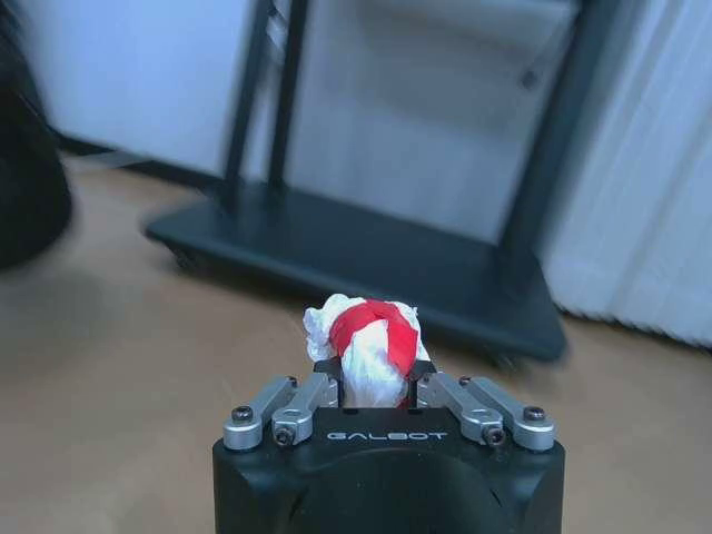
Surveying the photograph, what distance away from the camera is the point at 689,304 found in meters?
0.761

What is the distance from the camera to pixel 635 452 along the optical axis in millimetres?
501

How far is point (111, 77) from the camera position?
1.010 metres

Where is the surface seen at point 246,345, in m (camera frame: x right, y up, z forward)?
(-0.128, -0.092, 0.537)

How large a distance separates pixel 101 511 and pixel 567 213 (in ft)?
2.508

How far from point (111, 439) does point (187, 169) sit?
79.6 centimetres

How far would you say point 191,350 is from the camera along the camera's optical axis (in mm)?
505

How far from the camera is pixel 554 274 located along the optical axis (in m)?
0.785

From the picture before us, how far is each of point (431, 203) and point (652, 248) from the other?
1.316 feet

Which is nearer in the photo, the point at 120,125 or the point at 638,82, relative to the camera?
the point at 638,82

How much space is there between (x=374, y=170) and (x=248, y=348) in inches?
20.38

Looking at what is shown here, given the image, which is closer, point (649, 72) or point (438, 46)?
point (649, 72)

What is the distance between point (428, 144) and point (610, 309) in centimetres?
46.1

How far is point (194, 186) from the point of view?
1.045 m

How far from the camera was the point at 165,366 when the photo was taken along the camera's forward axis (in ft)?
1.544

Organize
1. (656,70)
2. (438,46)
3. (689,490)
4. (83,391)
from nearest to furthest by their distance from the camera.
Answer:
(83,391), (689,490), (656,70), (438,46)

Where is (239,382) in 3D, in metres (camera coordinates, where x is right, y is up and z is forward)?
(-0.120, -0.121, 0.473)

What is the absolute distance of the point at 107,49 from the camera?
0.990m

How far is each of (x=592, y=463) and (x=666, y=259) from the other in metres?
0.460

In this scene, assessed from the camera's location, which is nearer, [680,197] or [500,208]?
[680,197]

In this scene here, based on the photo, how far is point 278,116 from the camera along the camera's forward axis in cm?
82.5

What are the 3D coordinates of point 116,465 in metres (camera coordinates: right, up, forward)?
(-0.187, -0.156, 0.346)

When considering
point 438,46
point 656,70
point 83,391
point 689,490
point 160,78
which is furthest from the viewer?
point 160,78
